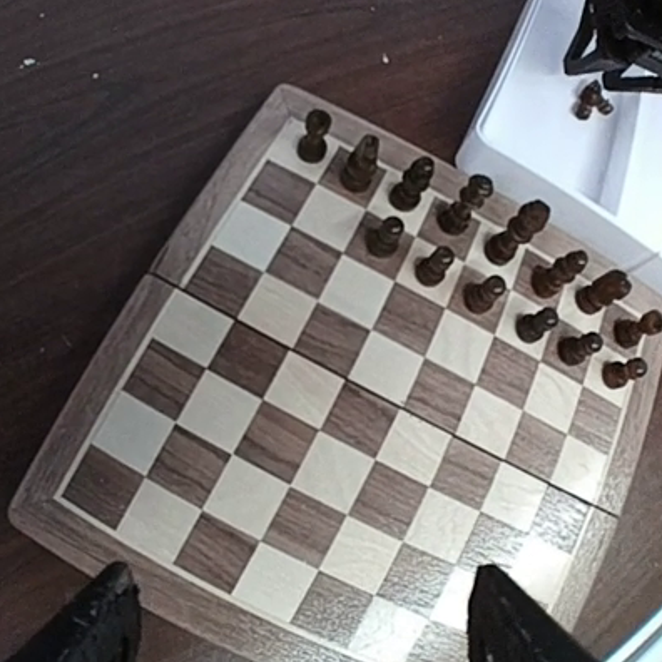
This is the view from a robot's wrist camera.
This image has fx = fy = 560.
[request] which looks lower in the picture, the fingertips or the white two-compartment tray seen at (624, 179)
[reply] the fingertips
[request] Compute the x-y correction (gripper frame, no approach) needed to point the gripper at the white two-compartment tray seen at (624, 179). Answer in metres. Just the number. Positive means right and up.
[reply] [0.217, 0.026]
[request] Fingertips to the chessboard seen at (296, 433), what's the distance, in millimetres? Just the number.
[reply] 169
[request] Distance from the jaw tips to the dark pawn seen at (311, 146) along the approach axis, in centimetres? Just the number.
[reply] 24.3
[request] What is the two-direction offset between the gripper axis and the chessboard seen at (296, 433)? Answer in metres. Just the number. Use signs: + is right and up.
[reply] [-0.004, -0.077]
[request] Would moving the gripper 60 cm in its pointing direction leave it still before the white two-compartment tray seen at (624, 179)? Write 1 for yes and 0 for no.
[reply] 0
